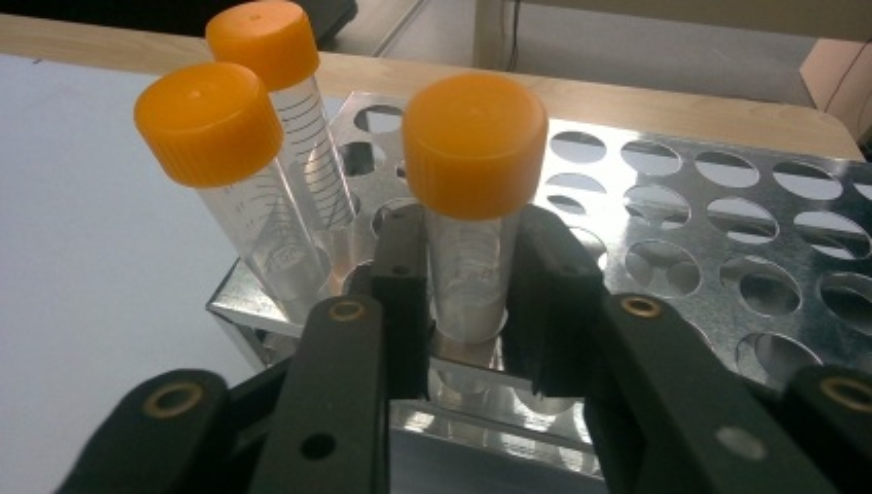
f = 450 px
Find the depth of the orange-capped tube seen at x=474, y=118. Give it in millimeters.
55
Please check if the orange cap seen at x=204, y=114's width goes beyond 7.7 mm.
Yes
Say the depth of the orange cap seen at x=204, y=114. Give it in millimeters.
68
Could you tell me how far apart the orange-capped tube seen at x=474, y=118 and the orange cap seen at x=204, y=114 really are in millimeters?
42
